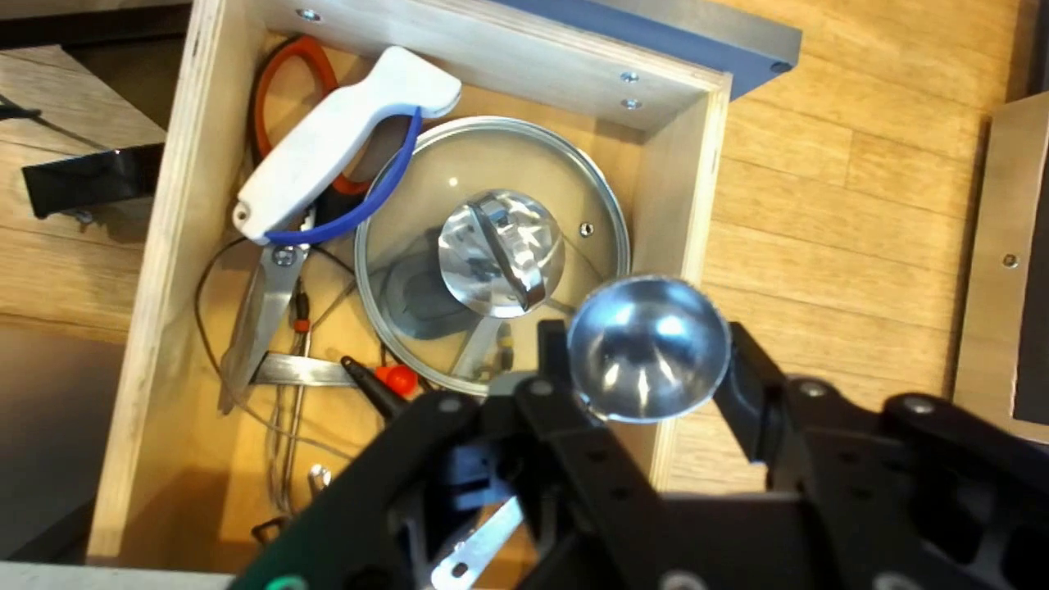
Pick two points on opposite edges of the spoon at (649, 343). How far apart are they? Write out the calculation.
Actual span ≈ 3.8 cm
Edge pixels: (649, 275), (649, 423)
Span in pixels = 423 − 275 = 148 px
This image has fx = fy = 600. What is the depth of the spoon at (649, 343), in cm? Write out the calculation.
Distance from the camera = focal length × actual span / span in pixels = 600 × 3.8 / 148 = 15.4 cm
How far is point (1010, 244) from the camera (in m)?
1.33
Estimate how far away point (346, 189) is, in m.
0.35
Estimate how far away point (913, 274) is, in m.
1.38
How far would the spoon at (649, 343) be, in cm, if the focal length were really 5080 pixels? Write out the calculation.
Distance from the camera = focal length × actual span / span in pixels = 5080 × 3.8 / 148 = 130.4 cm
